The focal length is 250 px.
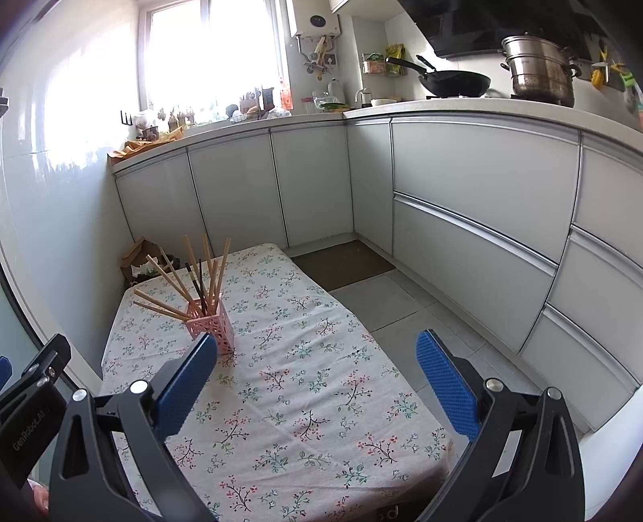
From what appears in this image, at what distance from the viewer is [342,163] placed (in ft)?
4.062

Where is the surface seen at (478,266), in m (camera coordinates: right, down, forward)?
(0.510, 0.002, 0.662)

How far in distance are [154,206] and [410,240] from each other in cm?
118.3

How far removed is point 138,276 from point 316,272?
0.856 metres

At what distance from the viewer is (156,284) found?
0.700 m

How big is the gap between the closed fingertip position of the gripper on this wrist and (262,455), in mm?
279

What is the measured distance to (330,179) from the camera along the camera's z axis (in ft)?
4.124

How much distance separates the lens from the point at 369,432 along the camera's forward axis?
285 millimetres

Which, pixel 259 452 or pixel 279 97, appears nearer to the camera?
pixel 259 452

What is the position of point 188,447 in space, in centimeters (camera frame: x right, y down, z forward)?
(-20.0, 28.2, 26.8)

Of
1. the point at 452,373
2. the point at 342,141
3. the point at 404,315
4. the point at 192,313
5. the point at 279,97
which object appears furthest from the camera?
the point at 279,97

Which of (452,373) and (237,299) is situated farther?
(237,299)

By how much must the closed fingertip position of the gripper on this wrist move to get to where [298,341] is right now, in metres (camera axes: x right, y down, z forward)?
(-0.037, 0.111, 0.339)

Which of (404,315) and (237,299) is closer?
(237,299)

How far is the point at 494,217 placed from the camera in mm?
558

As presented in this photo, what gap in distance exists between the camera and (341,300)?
3.486 ft

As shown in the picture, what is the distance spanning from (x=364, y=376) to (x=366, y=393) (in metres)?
0.033

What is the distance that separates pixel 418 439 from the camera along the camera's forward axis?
0.258m

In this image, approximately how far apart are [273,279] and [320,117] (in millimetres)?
898

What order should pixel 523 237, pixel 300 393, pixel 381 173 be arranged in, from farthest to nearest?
1. pixel 381 173
2. pixel 523 237
3. pixel 300 393

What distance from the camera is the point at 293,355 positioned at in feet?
1.431

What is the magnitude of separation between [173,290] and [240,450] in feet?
1.783

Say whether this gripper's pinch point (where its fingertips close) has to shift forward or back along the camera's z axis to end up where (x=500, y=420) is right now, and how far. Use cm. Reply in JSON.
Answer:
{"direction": "back", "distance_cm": 8.3}

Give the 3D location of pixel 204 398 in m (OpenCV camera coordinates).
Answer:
(-0.196, 0.233, 0.356)

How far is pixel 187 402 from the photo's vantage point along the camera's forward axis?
0.075 meters

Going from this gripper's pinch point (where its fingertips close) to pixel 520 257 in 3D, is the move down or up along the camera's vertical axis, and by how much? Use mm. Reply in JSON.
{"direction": "up", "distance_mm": 57}

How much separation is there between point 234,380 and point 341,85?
183.1cm
